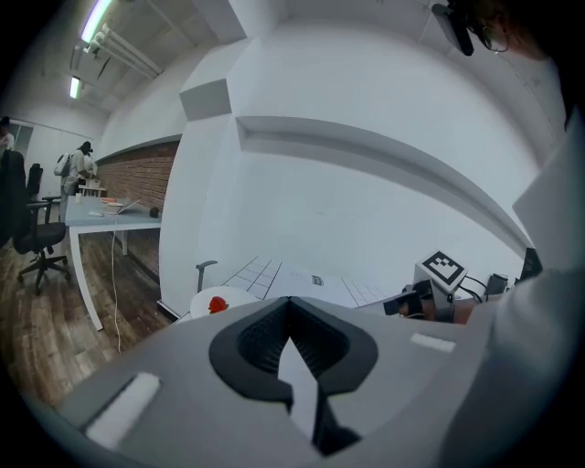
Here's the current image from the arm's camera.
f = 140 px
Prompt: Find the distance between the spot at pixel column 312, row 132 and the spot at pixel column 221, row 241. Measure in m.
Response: 0.875 m

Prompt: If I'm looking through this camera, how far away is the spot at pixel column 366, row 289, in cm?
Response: 55.4 cm

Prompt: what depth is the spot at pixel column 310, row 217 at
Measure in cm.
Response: 75.3 cm

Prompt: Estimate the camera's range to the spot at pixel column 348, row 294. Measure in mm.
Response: 469 mm

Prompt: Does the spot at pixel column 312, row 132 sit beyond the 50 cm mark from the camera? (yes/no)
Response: yes

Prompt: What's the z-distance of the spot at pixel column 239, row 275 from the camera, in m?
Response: 0.418 m

